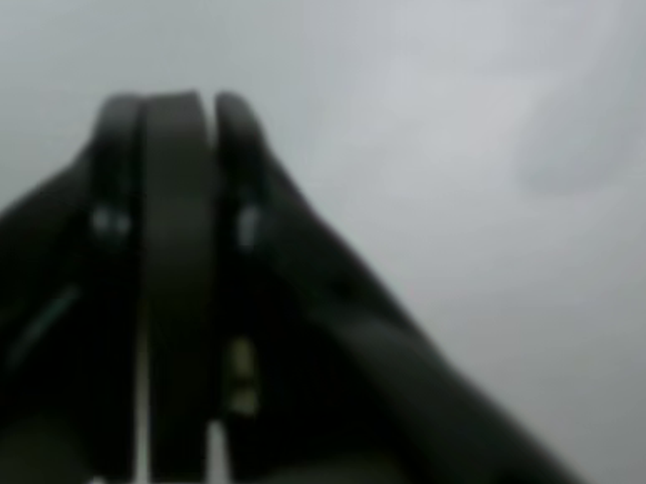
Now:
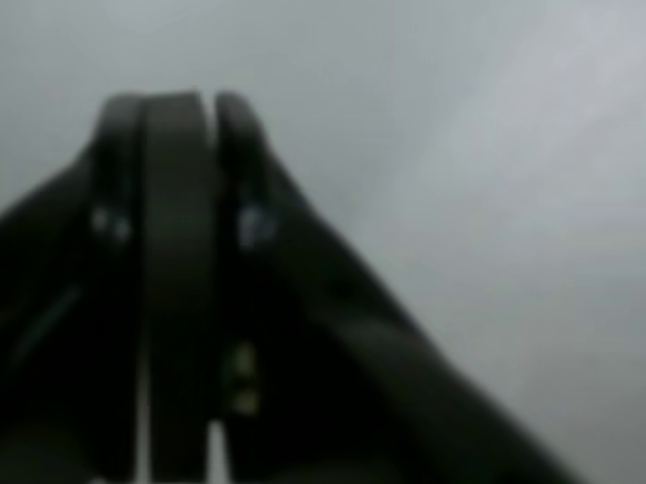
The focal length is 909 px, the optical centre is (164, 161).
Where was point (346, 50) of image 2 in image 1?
[108, 86]
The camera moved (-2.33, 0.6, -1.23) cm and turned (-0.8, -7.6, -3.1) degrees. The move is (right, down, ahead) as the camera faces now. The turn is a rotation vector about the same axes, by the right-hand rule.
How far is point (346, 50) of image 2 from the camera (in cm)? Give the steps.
Match in image 1: (108, 86)
Lens distortion: small
With the camera's turn undone = (108, 86) rotated by (0.8, 7.6, 3.1) degrees = (233, 73)
Disparity in x = 233 - 346 = -113 px
Pixels from centre = 233 - 164 = 69 px
Depth = (focal length × move right - pixels from centre × move ahead) / disparity = (909 × (-2.33) - 69 × (-1.23)) / (-113) = (-2117.97 - (-84.87)) / (-113) = -2033.1 / (-113) = 18.0 cm
